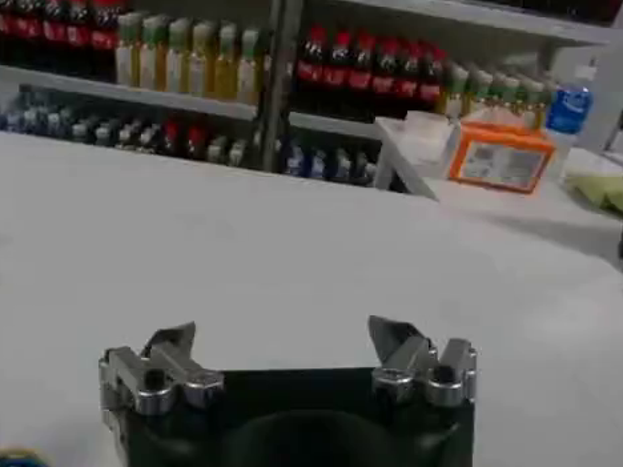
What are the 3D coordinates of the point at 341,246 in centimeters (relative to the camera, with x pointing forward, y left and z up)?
(47.2, -3.0, -1.4)

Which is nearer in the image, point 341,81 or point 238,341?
point 238,341

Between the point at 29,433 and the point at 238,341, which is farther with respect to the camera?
the point at 238,341

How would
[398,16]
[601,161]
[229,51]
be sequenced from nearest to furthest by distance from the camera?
1. [601,161]
2. [229,51]
3. [398,16]

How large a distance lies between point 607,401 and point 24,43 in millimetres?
1553

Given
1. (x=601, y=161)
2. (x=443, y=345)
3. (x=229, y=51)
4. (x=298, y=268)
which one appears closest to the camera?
(x=443, y=345)

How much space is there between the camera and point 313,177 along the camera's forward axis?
4.579 ft

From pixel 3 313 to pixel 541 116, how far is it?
4.776ft

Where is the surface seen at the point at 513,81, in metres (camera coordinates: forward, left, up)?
(1.341, -0.586, 0.443)

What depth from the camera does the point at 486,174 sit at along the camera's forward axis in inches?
29.86

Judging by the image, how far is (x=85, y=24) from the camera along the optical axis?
47.95 inches

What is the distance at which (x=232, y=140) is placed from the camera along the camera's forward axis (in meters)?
1.489

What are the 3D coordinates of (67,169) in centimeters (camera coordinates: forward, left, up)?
(51.3, 29.8, 7.8)

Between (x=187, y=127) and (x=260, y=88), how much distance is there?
286mm

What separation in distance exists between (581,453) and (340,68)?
3.898 feet

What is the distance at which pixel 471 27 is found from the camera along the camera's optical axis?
1.530 metres

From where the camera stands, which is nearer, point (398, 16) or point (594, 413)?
point (594, 413)

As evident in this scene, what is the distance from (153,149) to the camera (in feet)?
4.460

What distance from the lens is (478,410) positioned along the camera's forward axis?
301 millimetres

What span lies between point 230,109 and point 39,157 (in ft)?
2.699

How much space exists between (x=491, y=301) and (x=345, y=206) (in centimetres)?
21.4

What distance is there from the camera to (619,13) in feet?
4.342

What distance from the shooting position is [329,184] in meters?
0.634
